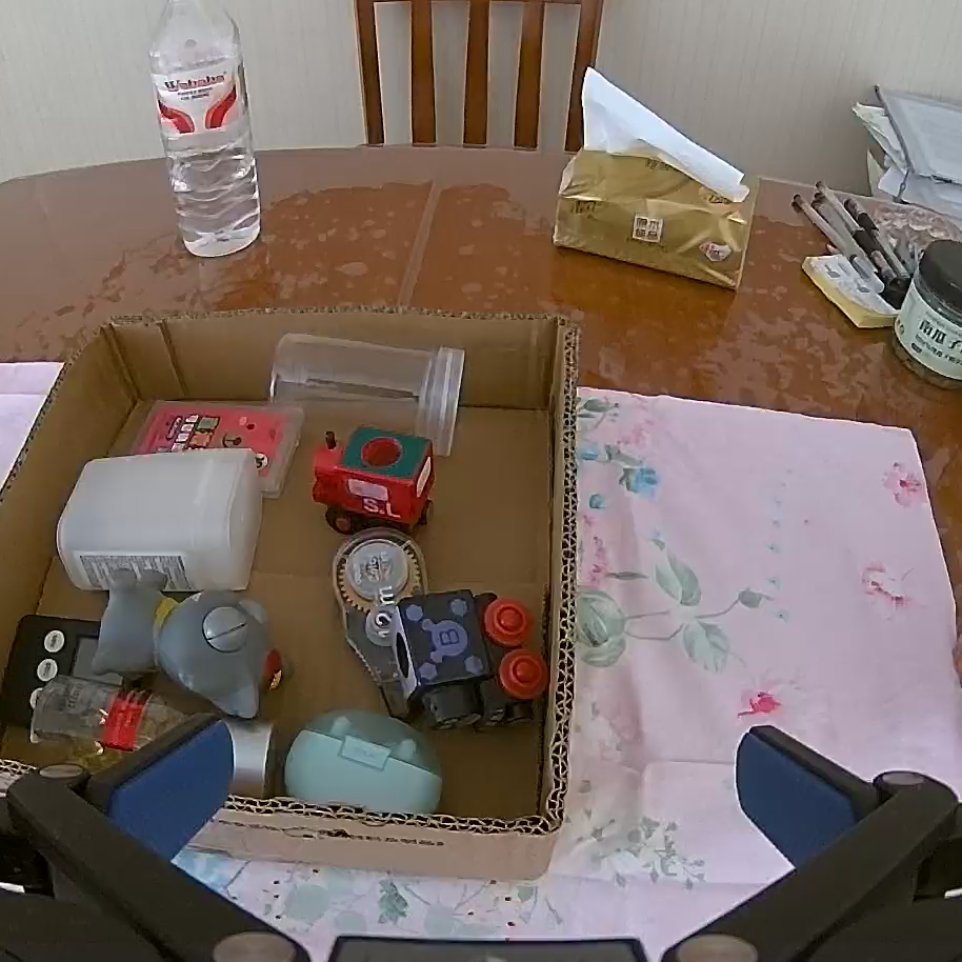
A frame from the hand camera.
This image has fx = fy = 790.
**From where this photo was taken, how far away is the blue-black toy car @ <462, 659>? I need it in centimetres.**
Approx. 28.3 cm.

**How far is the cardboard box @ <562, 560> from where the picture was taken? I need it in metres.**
Approx. 0.280 m.

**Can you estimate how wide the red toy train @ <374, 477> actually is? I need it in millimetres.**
Approx. 54 mm.

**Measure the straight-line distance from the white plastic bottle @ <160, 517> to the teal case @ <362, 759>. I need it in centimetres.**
Approx. 13.1 cm.

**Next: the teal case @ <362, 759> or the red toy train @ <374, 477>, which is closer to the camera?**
The teal case.

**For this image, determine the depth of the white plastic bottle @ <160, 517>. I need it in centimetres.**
Approx. 30.7 cm.

